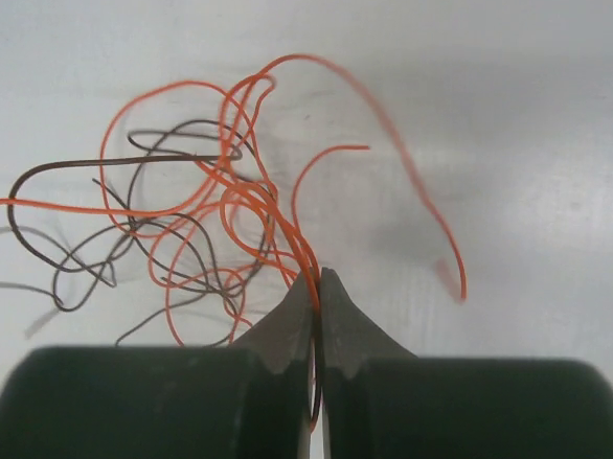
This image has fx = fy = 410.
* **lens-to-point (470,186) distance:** 18.8 centimeters.
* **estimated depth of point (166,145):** 25.1 centimeters.
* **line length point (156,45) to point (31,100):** 11.4 centimeters.
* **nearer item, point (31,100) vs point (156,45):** Point (156,45).
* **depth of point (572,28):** 16.5 centimeters.
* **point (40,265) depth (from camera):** 31.0 centimeters.
